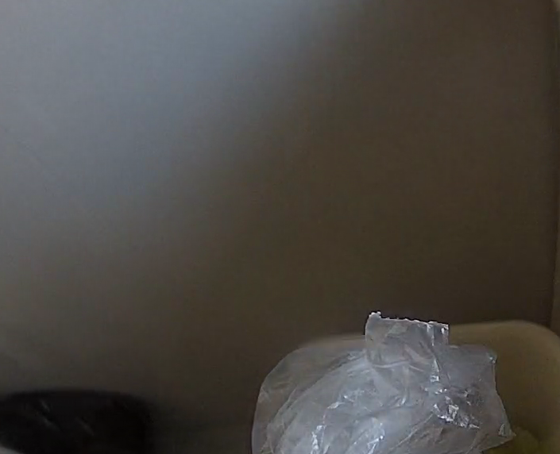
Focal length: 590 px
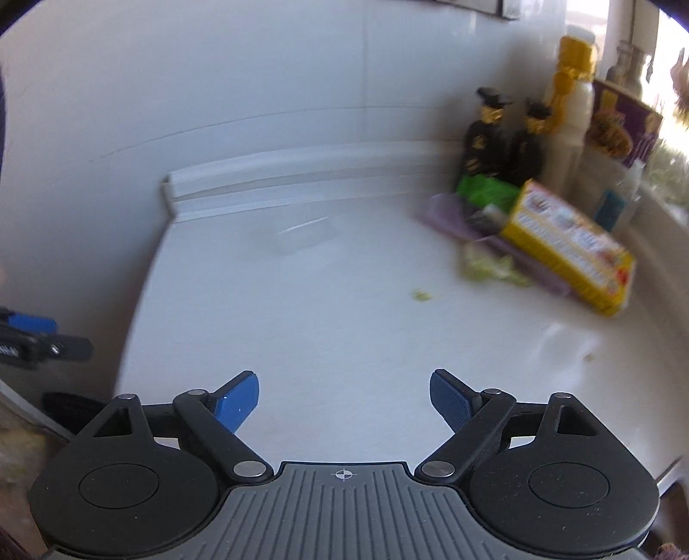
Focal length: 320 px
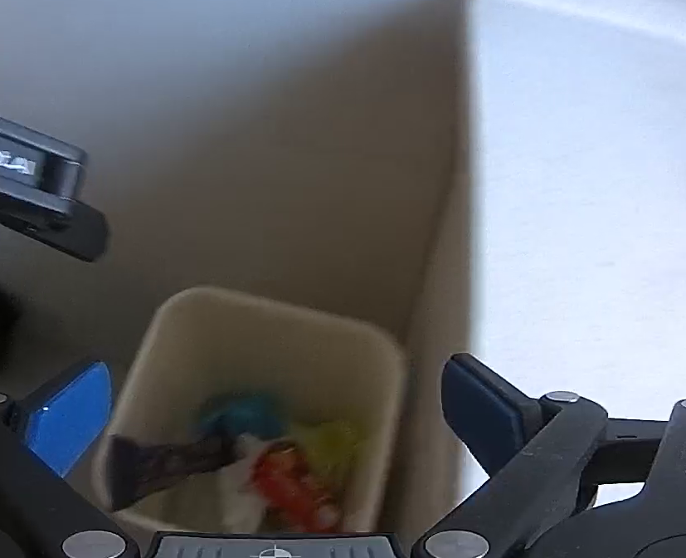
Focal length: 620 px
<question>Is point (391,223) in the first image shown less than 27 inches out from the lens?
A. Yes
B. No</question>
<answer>A.</answer>
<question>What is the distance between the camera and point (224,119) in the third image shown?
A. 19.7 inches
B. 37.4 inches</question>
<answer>A.</answer>
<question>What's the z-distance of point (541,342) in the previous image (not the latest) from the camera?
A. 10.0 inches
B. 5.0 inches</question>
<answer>A.</answer>
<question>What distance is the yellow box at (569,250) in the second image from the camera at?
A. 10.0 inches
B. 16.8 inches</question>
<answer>A.</answer>
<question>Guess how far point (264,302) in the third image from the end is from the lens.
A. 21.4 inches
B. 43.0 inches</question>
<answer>A.</answer>
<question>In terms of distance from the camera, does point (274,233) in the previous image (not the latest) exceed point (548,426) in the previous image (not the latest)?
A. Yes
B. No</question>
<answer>A.</answer>
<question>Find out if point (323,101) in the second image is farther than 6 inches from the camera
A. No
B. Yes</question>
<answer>B.</answer>
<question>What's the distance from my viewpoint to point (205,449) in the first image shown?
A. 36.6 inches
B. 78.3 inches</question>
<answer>A.</answer>
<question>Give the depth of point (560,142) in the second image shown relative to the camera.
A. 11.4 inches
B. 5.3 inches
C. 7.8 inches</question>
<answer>A.</answer>
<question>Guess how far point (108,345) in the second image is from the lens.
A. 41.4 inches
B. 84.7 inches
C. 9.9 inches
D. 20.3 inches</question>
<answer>D.</answer>
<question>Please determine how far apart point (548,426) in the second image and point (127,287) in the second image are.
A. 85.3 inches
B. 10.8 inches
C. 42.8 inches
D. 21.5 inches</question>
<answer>D.</answer>
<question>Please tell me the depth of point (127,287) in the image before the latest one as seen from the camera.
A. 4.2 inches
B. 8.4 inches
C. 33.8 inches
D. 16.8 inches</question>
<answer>D.</answer>
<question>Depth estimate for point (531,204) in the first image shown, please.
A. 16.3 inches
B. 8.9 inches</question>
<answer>A.</answer>
